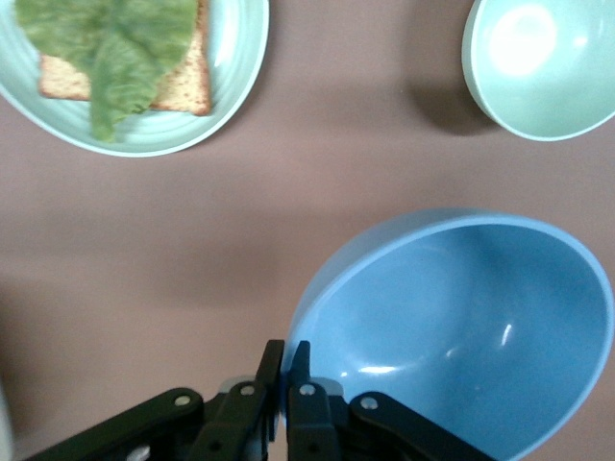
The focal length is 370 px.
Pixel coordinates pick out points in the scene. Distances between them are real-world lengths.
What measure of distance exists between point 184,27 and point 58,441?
446mm

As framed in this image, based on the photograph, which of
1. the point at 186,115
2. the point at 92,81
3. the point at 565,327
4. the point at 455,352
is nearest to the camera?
the point at 565,327

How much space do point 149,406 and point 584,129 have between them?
318 millimetres

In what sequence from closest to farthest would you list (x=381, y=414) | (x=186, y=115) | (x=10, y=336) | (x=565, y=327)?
(x=381, y=414) → (x=565, y=327) → (x=186, y=115) → (x=10, y=336)

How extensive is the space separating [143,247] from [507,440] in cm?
30.1

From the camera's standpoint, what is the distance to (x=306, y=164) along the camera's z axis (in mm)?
315

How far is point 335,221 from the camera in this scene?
33.6cm

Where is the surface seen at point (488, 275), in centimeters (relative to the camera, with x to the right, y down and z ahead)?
(8.5, 1.9, 17.8)

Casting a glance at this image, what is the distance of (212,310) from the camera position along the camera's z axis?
361 millimetres

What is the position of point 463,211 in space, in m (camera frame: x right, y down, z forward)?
(0.053, -0.008, 0.129)

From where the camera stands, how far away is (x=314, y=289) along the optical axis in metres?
0.133

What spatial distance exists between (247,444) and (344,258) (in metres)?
0.065

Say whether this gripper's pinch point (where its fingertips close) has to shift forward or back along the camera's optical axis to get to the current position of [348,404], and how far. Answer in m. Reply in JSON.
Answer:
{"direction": "back", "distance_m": 0.047}

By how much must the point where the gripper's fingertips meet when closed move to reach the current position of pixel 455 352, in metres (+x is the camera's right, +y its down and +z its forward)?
(0.086, 0.000, 0.030)

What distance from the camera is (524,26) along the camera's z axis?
0.910 feet

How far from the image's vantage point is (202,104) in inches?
10.45

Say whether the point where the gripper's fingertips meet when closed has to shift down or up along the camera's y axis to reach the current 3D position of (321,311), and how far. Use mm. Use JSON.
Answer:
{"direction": "up", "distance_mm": 26}

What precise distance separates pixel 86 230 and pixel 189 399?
0.881 feet

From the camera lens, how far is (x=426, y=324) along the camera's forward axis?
7.57 inches

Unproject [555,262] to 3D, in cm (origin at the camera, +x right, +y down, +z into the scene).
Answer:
(9.7, 1.1, 14.6)

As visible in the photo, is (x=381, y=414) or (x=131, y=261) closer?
(x=381, y=414)

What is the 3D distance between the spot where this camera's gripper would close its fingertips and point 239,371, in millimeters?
249

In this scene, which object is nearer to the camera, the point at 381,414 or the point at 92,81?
the point at 381,414

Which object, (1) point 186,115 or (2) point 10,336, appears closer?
(1) point 186,115

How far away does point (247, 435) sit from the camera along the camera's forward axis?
9.1 centimetres

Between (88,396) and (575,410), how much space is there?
0.427m

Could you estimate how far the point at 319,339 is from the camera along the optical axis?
178mm
